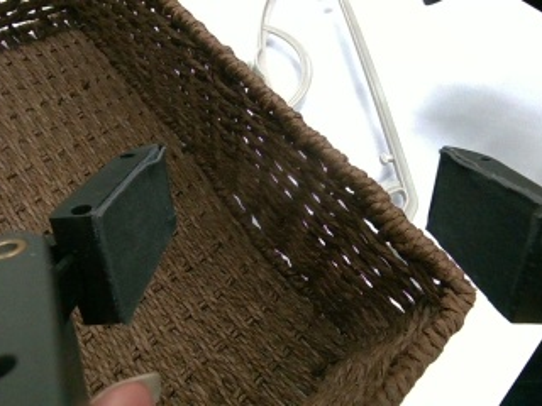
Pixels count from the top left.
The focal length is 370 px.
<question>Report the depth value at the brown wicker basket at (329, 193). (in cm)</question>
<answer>In camera coordinates, the brown wicker basket at (329, 193) has a depth of 16.3cm.</answer>
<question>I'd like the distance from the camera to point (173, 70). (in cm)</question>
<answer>The distance between the lens and point (173, 70) is 23.0cm.</answer>
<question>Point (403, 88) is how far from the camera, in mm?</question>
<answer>Point (403, 88) appears at a camera distance of 364mm.</answer>
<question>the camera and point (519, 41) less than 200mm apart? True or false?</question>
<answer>False</answer>
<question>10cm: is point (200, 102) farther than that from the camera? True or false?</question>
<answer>True</answer>
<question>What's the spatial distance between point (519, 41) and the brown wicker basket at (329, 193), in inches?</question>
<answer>The estimated distance from the brown wicker basket at (329, 193) to point (519, 41) is 17.6in.</answer>
